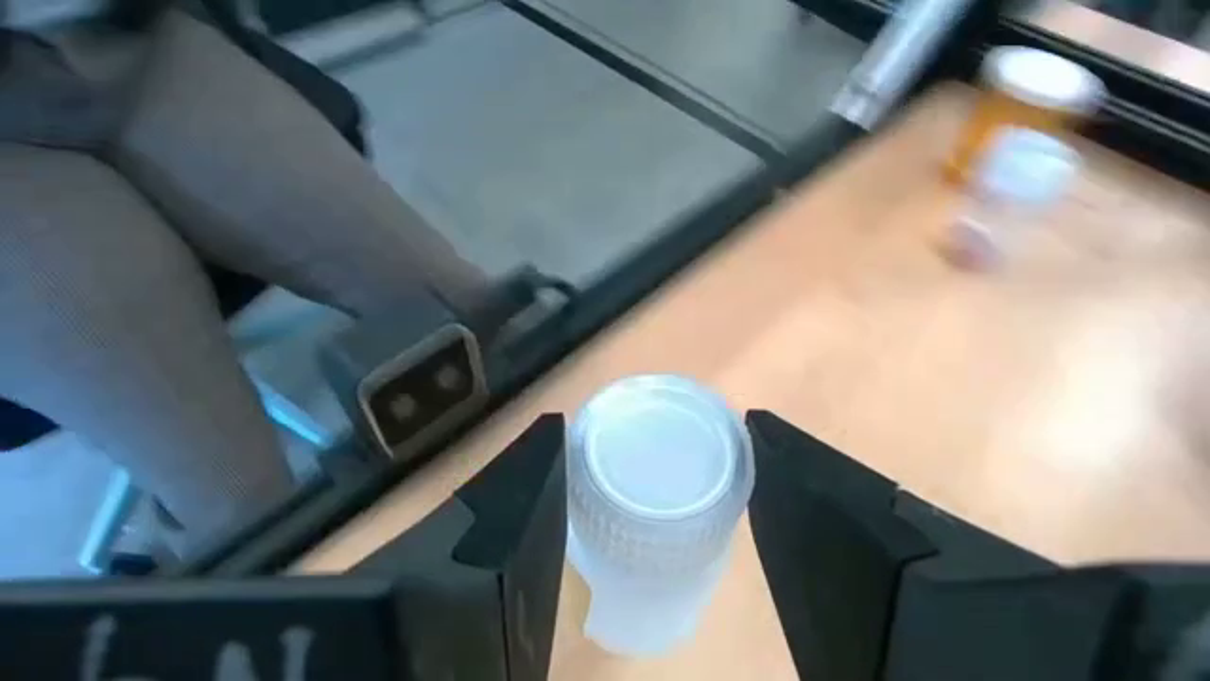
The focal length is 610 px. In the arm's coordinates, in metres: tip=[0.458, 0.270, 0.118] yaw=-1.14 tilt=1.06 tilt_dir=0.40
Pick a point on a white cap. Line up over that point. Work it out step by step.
White cap: pixel (1035, 76)
Spot straight below the gripper: (661, 439)
Gap right in the image ~ 0.213 m
Gap up in the image ~ 0.245 m
Image right, in the arm's axes = (cos(yaw), sin(yaw)) = (cos(-1.14), sin(-1.14)) = (0.418, -0.909)
Image up, in the arm's axes = (-sin(yaw), cos(yaw)) = (0.909, 0.418)
Move = gap right * image right + gap up * image up = 0.213 * (0.418, -0.909) + 0.245 * (0.909, 0.418) = (0.312, -0.091) m
Goal = tip + move = (0.458, 0.270) + (0.312, -0.091) = (0.770, 0.179) m
Length of the move = sqrt(0.312**2 + (-0.091)**2) = 0.325 m
Lined up already (within 0.02 m)? 0.325 >= 0.02, so no
